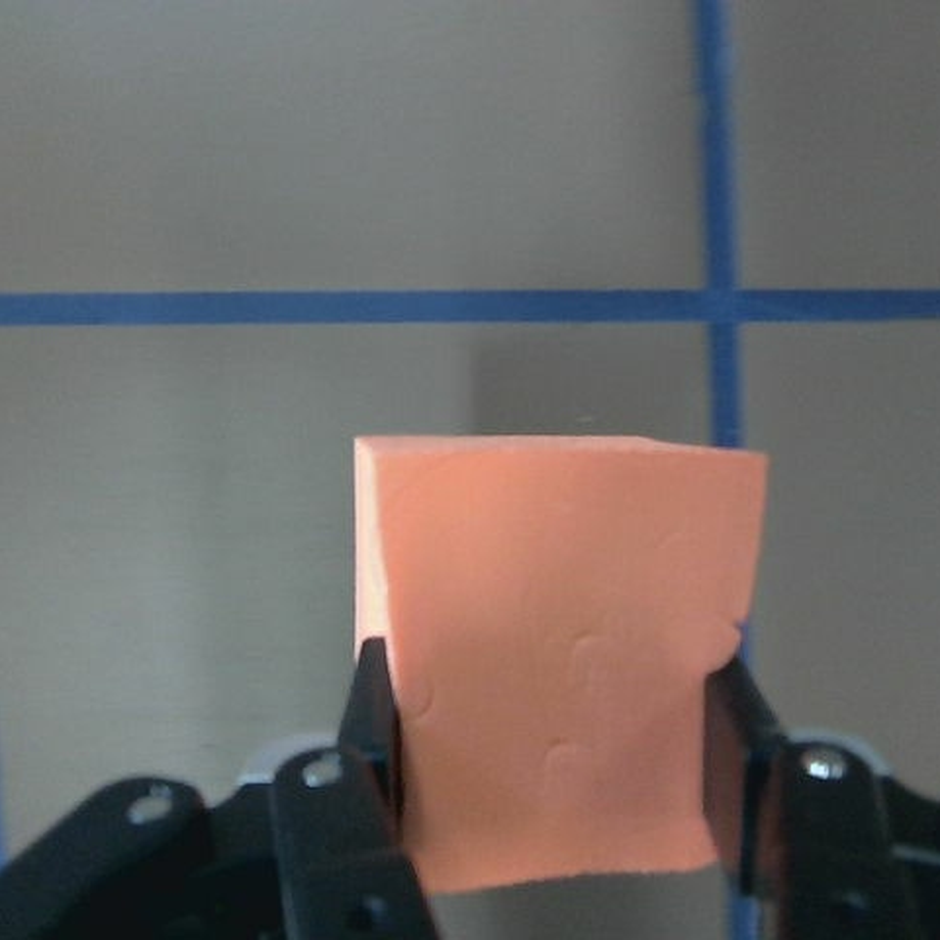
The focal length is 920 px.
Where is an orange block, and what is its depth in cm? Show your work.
Location: (555, 586)
Edges: (390, 664), (721, 664)
Apparent size = 721 - 390 = 331 px
Physical size ≈ 5.0 cm
Distance = focal length · physical size / apparent size = 920 · 5.0 / 331 = 13.9 cm
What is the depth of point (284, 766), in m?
0.110
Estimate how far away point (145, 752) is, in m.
0.297
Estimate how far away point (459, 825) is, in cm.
13.4
